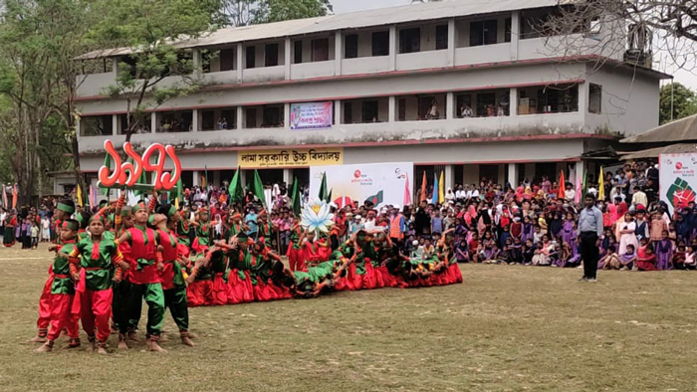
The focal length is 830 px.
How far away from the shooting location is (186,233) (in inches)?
566

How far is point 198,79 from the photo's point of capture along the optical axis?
137 ft

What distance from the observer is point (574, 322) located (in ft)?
36.0

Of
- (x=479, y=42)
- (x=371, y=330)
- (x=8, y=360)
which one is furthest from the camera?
(x=479, y=42)

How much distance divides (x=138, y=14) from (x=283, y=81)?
25.7ft

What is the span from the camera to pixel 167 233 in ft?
30.5

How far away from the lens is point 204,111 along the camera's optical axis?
1714 inches

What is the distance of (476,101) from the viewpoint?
3550 centimetres

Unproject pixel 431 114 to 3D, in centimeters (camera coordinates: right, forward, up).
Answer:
(361, 3603, 352)

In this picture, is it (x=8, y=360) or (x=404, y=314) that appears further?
(x=404, y=314)

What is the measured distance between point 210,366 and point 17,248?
86.4ft

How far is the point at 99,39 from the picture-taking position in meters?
40.3

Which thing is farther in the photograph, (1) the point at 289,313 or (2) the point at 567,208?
(2) the point at 567,208

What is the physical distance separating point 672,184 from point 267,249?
39.7 feet

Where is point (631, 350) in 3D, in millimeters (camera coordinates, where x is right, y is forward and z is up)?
(3026, 8875, -1654)

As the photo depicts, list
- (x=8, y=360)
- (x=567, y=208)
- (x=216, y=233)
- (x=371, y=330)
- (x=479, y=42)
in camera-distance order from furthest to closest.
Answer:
1. (x=479, y=42)
2. (x=216, y=233)
3. (x=567, y=208)
4. (x=371, y=330)
5. (x=8, y=360)

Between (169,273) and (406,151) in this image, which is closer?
(169,273)

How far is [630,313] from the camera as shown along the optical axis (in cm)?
1186

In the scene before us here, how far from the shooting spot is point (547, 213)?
73.6 feet

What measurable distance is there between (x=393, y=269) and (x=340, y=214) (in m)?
6.78

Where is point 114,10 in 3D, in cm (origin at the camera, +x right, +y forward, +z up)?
(-1135, 4022, 899)

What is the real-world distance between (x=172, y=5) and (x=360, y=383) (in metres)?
35.9

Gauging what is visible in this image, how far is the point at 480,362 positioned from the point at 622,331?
284 cm
